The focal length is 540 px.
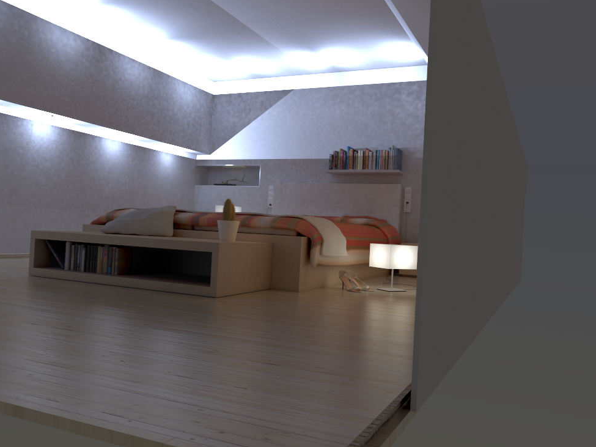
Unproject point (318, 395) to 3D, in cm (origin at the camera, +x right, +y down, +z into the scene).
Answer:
(5, 42, 131)

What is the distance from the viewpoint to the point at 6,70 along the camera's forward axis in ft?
15.3

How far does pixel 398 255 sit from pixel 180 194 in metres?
4.18

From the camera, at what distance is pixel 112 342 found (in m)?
1.78

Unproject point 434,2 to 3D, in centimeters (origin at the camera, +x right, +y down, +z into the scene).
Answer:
(31, -51, 124)

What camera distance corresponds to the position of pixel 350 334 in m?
2.13

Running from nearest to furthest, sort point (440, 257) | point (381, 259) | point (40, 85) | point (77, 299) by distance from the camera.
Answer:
point (440, 257) → point (77, 299) → point (381, 259) → point (40, 85)

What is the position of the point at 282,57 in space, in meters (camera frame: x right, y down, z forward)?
(-0.18, -1.91, 6.24)

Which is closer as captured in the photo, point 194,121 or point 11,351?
point 11,351

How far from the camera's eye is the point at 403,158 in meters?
6.32

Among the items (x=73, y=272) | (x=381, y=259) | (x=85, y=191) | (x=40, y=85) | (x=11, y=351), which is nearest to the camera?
(x=11, y=351)

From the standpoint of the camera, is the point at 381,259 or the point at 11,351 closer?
the point at 11,351

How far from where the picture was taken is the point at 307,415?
1.16 metres

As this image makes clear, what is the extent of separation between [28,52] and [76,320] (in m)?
3.64

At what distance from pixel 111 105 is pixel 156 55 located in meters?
0.99

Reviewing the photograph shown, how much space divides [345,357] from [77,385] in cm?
81

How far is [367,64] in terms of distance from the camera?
6339 mm

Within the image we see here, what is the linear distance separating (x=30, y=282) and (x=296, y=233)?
5.51ft

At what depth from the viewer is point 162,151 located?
6899 millimetres

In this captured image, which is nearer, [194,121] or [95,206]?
[95,206]

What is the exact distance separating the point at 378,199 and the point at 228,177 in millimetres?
2376

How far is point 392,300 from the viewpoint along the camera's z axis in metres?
3.32

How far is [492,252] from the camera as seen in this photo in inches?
108
